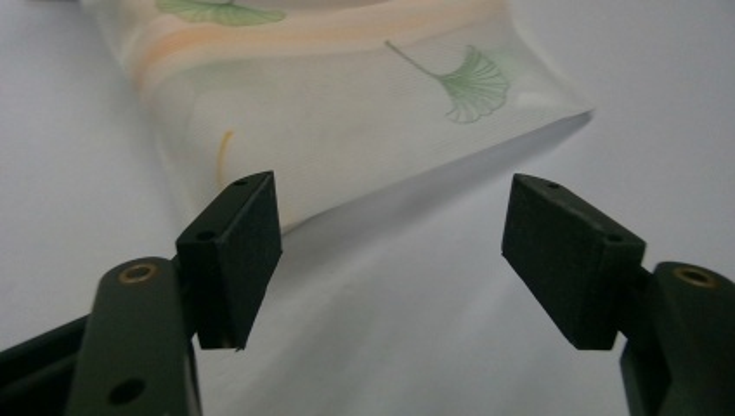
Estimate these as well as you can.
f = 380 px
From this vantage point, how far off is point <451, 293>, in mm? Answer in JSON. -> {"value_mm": 151}
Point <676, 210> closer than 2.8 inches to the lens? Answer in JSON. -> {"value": false}
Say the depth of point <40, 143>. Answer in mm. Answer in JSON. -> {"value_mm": 193}
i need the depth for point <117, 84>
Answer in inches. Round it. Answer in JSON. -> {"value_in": 8}
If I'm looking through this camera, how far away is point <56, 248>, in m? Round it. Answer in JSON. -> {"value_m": 0.16}
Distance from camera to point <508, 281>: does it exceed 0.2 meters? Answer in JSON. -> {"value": false}
